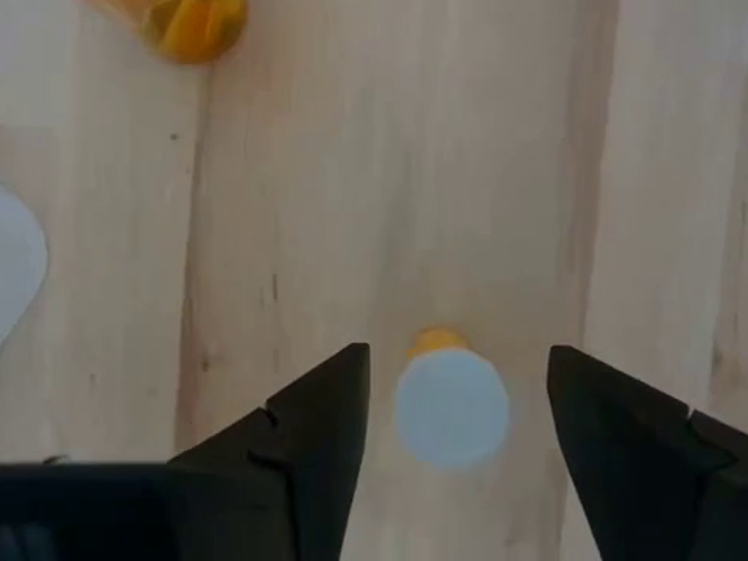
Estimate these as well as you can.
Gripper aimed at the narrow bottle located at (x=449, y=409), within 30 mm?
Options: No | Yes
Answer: Yes
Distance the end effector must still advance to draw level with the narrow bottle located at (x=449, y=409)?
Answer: 0.7 cm
